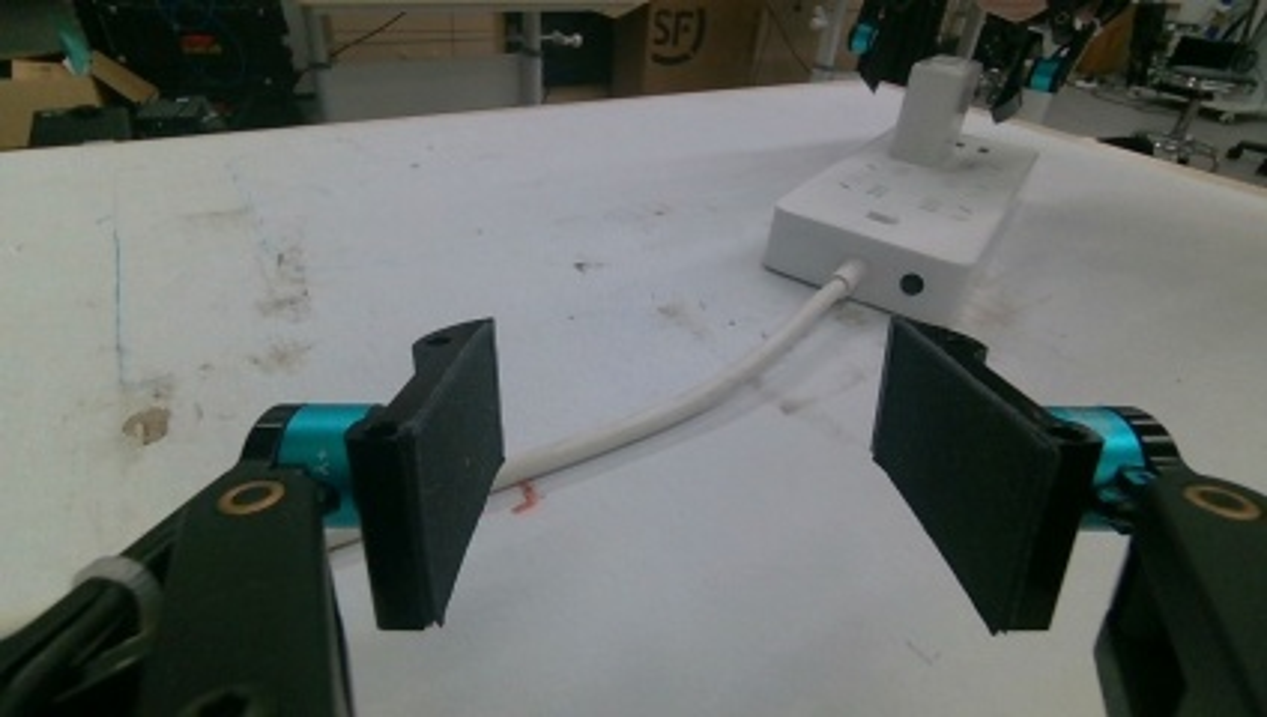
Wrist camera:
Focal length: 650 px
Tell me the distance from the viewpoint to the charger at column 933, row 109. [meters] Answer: 0.343 m
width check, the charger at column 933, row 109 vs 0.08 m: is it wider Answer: nope
